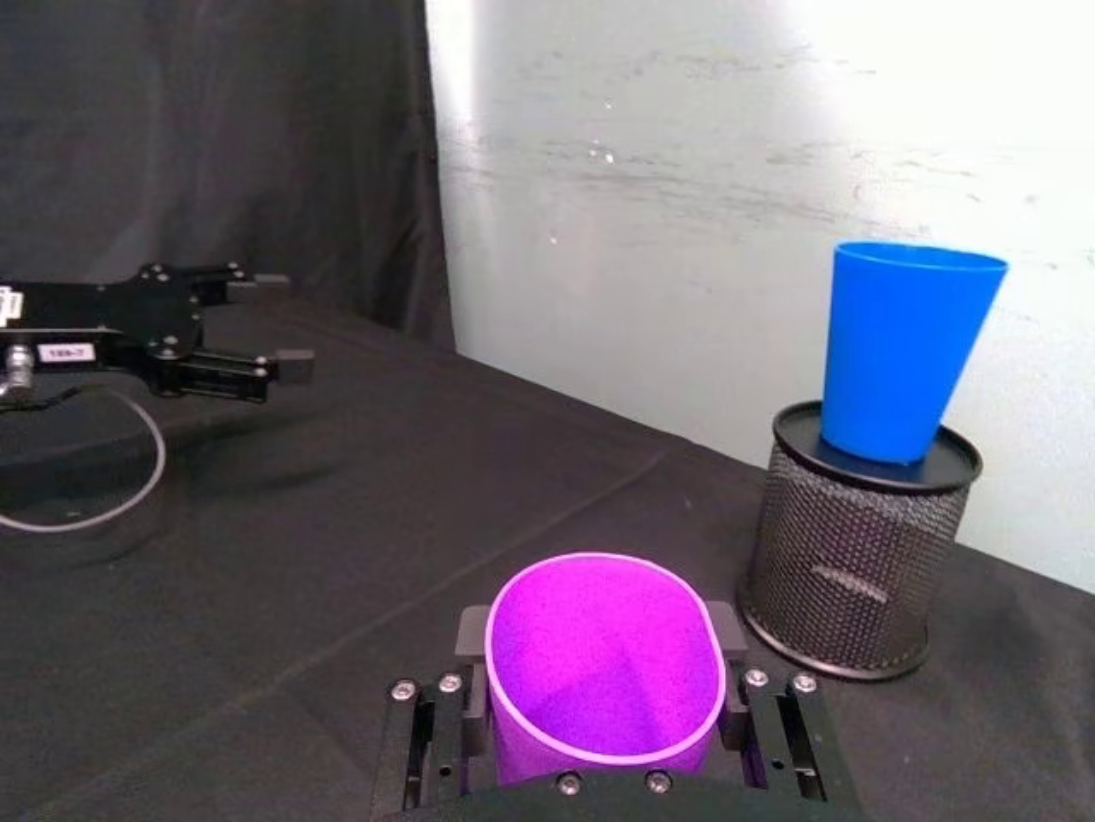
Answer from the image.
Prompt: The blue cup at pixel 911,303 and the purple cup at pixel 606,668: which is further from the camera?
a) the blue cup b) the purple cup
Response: a

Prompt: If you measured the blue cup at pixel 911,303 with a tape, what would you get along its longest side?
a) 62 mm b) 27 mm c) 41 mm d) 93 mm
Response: d

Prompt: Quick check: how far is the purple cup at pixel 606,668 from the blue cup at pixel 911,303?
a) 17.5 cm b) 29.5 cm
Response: a

